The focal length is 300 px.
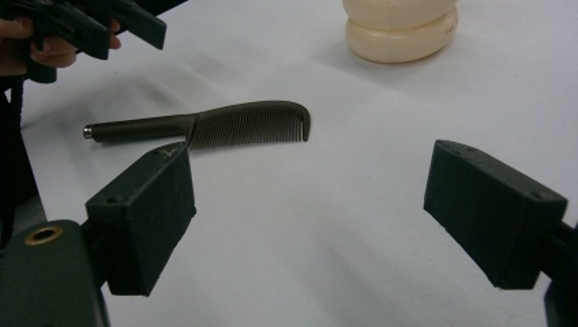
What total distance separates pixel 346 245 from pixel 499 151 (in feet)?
0.375

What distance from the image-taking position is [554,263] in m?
0.066

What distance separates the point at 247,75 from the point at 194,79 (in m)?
0.069

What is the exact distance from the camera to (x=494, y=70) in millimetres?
239

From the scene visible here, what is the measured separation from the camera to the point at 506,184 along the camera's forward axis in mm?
73

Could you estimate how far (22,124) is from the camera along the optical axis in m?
0.367

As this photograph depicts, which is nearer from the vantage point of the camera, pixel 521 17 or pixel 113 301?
pixel 113 301

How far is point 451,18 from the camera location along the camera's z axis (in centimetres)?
25.4

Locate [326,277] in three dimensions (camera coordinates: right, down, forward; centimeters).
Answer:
(2.0, 6.0, 15.6)

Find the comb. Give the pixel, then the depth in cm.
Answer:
(225, 124), 25.8 cm

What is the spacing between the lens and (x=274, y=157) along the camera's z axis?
8.91 inches

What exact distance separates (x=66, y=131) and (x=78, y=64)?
0.632 feet

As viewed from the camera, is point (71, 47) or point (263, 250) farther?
point (71, 47)

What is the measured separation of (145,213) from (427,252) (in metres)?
0.136

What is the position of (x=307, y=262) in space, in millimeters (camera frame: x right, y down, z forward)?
(11, 54, 164)

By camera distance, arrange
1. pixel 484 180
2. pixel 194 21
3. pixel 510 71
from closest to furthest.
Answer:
pixel 484 180, pixel 510 71, pixel 194 21

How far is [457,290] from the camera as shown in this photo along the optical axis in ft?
0.447

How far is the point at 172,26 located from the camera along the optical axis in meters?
0.486
